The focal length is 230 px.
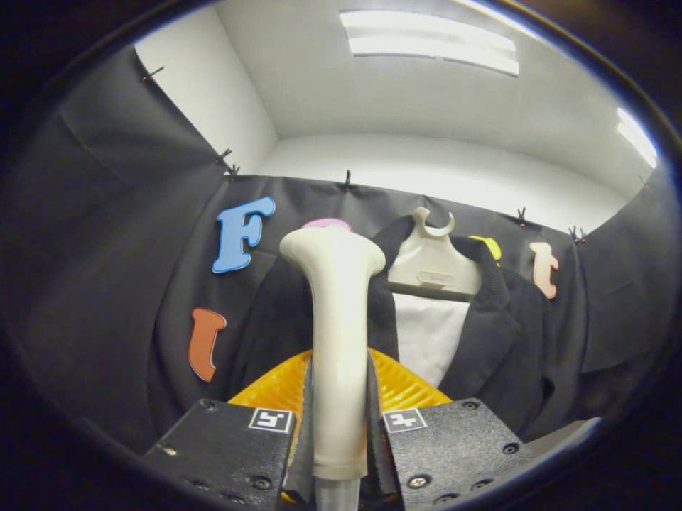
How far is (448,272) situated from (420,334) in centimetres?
9.5

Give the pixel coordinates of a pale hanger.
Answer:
[432,267]

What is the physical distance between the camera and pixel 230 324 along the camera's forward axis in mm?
646

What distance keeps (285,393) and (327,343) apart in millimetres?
38

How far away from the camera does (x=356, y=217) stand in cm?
89.1

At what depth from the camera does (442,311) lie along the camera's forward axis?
205mm

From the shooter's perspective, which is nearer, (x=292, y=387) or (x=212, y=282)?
(x=292, y=387)

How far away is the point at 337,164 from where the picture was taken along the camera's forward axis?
154.4cm

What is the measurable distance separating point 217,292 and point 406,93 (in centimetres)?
177.9

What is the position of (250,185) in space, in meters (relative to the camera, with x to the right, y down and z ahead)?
(-0.417, -0.370, 0.950)

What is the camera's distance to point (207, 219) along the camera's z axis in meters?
0.814

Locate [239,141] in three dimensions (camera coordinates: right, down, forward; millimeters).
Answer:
(-748, -968, 1363)

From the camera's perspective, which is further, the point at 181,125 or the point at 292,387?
the point at 181,125

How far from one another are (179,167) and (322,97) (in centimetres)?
132.6

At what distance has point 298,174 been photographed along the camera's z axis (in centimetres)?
158.3

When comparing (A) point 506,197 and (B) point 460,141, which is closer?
(A) point 506,197

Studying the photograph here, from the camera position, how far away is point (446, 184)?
48.43 inches

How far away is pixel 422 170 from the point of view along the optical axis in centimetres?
133.9
